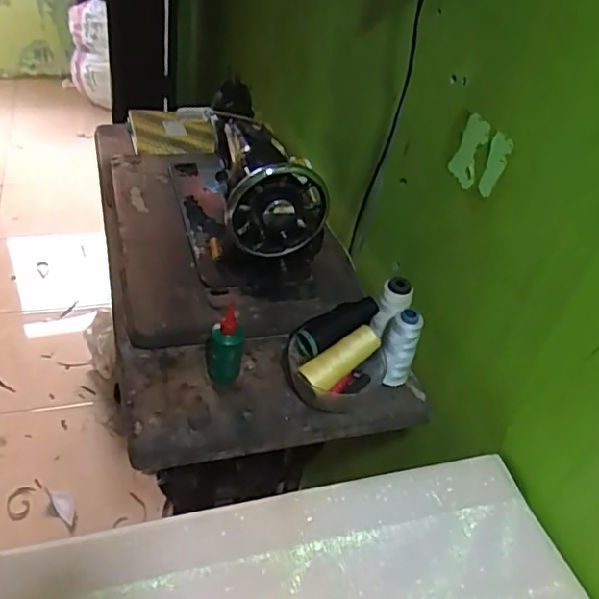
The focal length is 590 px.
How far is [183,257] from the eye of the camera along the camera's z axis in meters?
0.92

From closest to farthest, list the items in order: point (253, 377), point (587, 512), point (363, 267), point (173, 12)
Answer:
point (587, 512)
point (253, 377)
point (363, 267)
point (173, 12)

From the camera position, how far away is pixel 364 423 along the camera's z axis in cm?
75.8

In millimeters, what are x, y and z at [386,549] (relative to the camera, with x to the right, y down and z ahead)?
(88, 255, 620)

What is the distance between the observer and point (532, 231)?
660mm

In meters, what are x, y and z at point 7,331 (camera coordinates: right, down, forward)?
(-0.905, 0.098, 1.763)

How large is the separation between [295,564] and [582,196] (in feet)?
1.49

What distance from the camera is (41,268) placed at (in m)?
2.08

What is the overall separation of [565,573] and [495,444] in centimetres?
14.9

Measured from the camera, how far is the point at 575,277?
60.6cm

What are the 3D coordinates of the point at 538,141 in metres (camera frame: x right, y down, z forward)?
(0.249, -0.165, 0.623)

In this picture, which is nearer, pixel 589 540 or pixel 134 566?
pixel 134 566

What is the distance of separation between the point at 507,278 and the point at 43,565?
581 mm

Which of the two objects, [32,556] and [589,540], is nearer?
[32,556]

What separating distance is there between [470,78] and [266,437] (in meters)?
0.50

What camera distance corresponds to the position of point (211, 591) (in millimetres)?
564

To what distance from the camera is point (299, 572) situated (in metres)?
0.59

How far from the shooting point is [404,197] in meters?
0.90

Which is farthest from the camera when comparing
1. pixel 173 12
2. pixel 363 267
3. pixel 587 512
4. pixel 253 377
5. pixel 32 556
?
pixel 173 12

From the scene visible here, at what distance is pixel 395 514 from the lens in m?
0.65

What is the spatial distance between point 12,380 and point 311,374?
1213 mm

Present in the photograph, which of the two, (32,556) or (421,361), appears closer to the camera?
(32,556)

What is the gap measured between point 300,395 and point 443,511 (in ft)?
0.69
